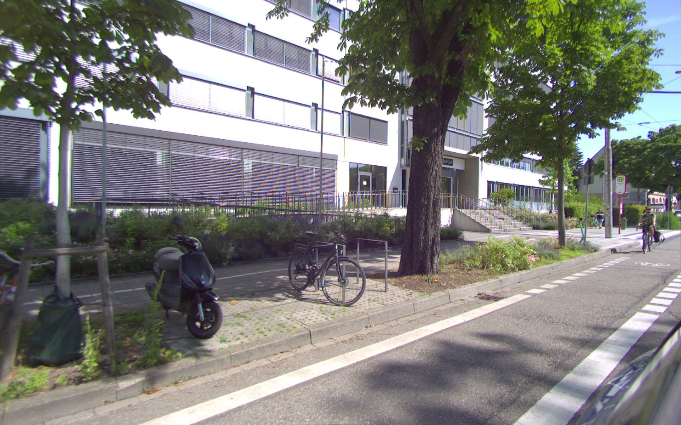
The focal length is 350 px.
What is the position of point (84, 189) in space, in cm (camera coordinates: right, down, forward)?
(-959, -70, 1344)

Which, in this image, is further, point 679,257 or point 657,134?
point 657,134

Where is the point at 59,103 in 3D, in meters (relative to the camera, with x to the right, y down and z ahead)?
(-2.68, -0.98, 3.41)

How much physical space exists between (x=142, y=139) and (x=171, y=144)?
3.65ft

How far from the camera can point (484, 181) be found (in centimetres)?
3324

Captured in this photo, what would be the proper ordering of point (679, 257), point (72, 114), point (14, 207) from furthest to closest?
point (679, 257) → point (14, 207) → point (72, 114)

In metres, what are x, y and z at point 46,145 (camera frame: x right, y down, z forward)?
(-9.95, -2.09, 12.10)

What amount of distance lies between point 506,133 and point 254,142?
1151cm

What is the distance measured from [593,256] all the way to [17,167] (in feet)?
62.0

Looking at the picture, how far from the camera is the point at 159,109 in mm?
5129

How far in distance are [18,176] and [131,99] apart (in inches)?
417

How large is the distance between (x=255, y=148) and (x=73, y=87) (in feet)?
47.0

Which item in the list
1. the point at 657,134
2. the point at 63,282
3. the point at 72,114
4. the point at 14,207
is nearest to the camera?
the point at 72,114

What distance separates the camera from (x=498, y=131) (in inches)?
576

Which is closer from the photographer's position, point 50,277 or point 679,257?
point 50,277

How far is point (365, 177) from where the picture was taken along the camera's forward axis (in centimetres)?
2818

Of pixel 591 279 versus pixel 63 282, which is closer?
pixel 63 282

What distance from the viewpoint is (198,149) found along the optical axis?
52.5ft

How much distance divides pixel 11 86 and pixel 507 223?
24446 mm

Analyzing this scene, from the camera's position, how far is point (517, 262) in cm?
883

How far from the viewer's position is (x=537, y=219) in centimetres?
2504

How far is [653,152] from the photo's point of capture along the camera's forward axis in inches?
1253

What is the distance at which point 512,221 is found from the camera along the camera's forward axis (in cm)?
2359
